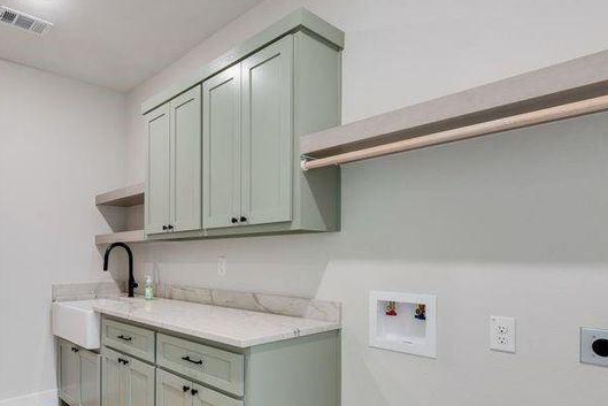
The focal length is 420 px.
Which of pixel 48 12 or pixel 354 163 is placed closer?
pixel 354 163

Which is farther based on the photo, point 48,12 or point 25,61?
point 25,61

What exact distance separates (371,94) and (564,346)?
1.25 meters

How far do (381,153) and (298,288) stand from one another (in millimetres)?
851

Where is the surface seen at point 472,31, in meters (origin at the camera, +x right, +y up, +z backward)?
(0.62, 0.64, -1.85)

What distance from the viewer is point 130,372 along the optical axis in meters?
2.09

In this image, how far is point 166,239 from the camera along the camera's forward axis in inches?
106

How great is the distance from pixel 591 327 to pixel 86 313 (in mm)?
2469

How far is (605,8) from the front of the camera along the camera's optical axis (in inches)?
63.1

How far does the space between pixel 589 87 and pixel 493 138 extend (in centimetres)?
38

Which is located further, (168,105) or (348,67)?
(168,105)

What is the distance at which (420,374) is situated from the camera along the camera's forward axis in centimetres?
178

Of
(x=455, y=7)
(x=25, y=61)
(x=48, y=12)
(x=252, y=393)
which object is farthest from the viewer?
(x=25, y=61)

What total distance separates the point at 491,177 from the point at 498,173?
3cm

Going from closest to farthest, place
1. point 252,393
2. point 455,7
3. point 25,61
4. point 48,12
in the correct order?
point 252,393 → point 455,7 → point 48,12 → point 25,61

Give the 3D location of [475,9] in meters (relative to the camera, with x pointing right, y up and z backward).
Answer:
(0.62, 0.72, -1.86)

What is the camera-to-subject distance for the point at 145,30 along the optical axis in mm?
2813

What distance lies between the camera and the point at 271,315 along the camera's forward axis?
2234mm

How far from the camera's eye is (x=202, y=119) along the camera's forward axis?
93.1 inches

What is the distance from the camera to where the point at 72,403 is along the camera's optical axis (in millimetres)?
2633

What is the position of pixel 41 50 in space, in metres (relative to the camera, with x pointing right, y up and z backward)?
(-1.91, 1.10, -2.89)

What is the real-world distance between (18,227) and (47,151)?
66cm

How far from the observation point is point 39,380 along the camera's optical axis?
110 inches
